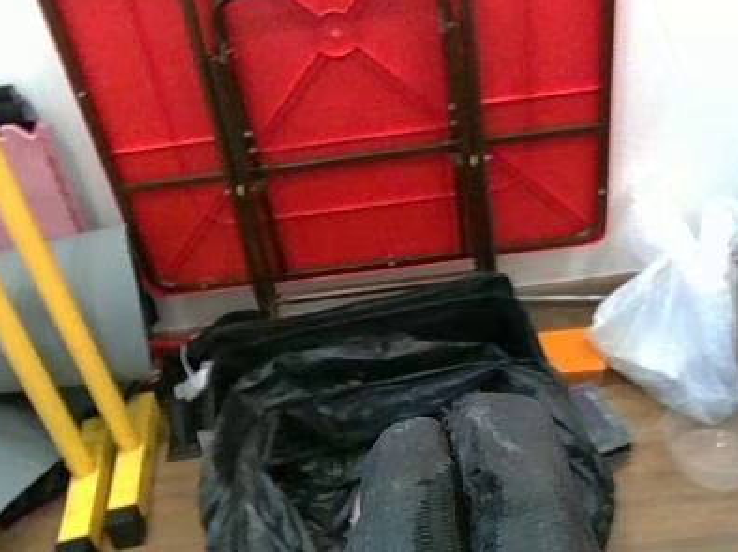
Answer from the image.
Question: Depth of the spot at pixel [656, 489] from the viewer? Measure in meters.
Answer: 1.16

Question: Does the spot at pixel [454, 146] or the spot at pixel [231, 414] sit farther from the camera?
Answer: spot at pixel [454, 146]

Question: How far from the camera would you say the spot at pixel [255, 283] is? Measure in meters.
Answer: 1.38

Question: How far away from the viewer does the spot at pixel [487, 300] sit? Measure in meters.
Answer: 1.13

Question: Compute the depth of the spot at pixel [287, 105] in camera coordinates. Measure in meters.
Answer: 1.28

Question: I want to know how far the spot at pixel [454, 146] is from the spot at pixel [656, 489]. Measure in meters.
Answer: 0.64

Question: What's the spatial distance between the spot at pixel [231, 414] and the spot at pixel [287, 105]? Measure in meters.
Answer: 0.52

